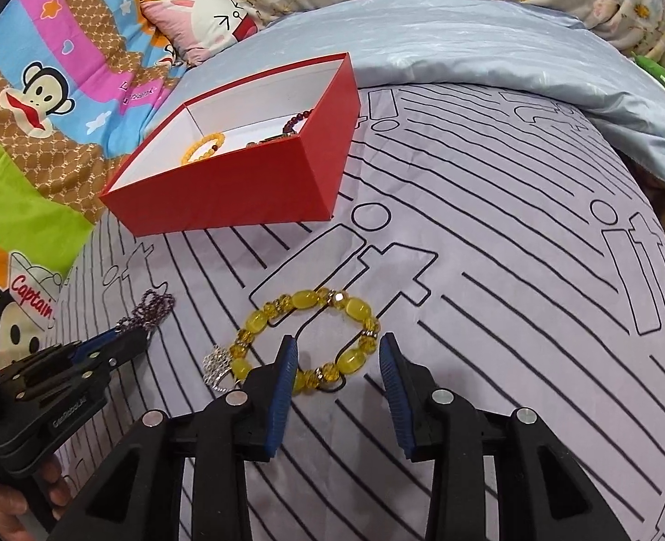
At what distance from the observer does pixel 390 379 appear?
0.096m

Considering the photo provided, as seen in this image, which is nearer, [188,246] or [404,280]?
[404,280]

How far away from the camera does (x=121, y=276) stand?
0.226m

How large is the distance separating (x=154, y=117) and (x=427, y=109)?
486mm

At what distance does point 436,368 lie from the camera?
12.2cm

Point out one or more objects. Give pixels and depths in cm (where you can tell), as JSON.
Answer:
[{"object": "yellow bead bracelet", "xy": [308, 342]}, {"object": "silver flower charm", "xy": [218, 367], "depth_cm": 15.2}]

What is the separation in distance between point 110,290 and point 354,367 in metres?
0.250

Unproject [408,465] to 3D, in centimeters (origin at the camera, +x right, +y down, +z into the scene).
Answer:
(3.3, 8.6, 10.2)

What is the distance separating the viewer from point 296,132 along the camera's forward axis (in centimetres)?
27.1

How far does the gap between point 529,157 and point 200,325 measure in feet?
0.895

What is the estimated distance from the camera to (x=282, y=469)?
0.114 meters

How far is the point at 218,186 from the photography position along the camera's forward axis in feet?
0.569

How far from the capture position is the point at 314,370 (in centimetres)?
13.7

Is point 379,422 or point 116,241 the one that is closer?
point 379,422

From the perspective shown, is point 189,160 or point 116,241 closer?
point 116,241

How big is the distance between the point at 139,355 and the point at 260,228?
13.4 centimetres

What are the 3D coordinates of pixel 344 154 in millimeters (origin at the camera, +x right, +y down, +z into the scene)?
(9, -92, 213)

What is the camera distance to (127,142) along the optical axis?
38.4 cm
